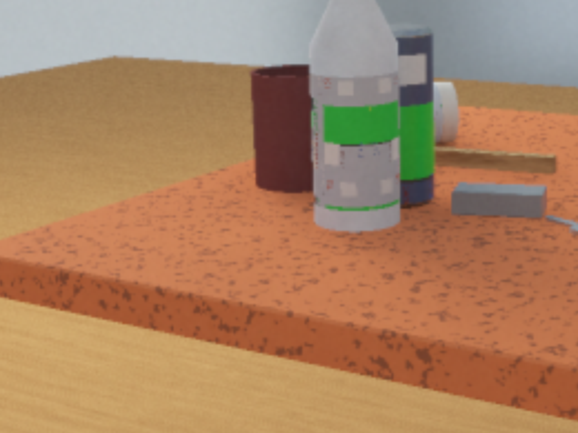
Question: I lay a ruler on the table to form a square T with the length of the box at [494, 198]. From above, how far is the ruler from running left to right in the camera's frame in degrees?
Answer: 71

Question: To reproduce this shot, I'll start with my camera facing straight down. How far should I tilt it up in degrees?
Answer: 75

